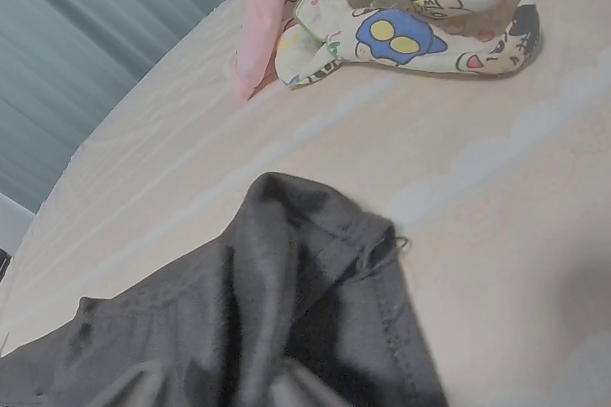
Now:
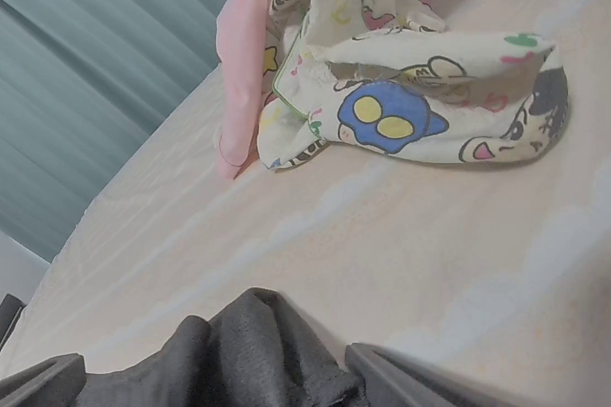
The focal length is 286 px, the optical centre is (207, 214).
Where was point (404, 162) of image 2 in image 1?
[410, 74]
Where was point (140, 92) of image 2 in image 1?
[132, 39]
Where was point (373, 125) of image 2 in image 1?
[387, 42]
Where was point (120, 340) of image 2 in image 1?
[136, 248]
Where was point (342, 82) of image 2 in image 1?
[359, 10]
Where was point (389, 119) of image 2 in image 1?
[400, 39]
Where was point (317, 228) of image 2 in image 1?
[336, 124]
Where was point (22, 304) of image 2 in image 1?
[9, 254]
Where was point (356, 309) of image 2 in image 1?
[377, 174]
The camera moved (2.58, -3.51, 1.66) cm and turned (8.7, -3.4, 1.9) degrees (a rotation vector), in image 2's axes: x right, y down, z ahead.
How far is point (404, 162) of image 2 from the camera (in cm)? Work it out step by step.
Match in image 1: (410, 74)
Lens distortion: too large to triangulate
Depth by eye ~ 10.5 cm
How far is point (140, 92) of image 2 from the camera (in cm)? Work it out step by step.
Match in image 1: (132, 39)
Lens distortion: too large to triangulate
Depth by eye ~ 146.5 cm
